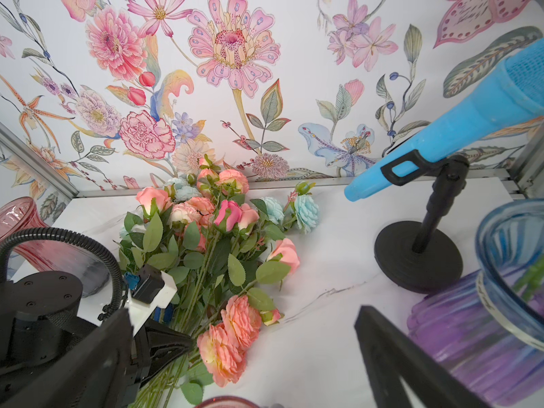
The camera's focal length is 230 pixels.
From the tips of the fingers, how far forward along the approach axis is the black stand near 418,261? Reply in plain English. -> That'd be 20.9 centimeters.
Do you need to move left to be aligned with the purple vase near 453,335? Return a boolean. -> false
how much do we translate the arm in the plane perpendicular to the gripper's axis to target the blue microphone near 489,98
Reply in plain English. -> 19.0 centimeters to the right and 7.2 centimeters up, then it's aligned.
Give me the depth of the purple vase near 453,335. Reply in plain English. -> Somewhere near 23.4 centimeters.
The black stand near 418,261 sideways from the fingers: how far? Reply in plain English. -> Around 26.6 centimeters to the right.
How far forward is the blue microphone near 489,98, measured from the fingertips along where the gripper points? Reply in plain English. -> About 12.8 centimeters along the axis.
